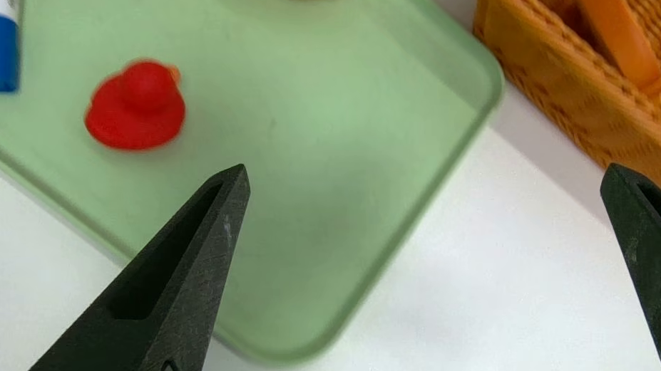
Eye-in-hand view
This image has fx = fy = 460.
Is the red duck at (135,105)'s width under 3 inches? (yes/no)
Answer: Yes.
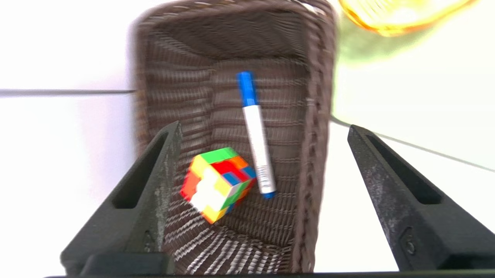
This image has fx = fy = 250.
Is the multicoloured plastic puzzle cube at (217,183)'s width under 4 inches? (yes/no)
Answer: Yes.
